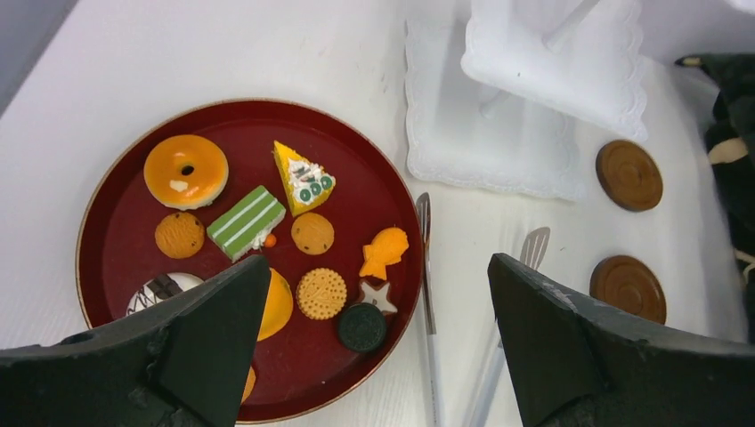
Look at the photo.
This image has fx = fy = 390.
Which way in the image would the green striped cake need to slide to cover the orange fish-shaped sweet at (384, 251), right or left?
Answer:
right
Which side of the orange donut do I put my fingers on to slide it closer to the gripper, left or right, in the camera view?
Answer:
left
Compared with the spot now at the image centre, does the orange donut slip out of the picture earlier or later when the camera turns right?
Answer:
earlier
A crop window starts centred on the image; to bring it closer to the green striped cake, should it slide left or right?
Answer:
left
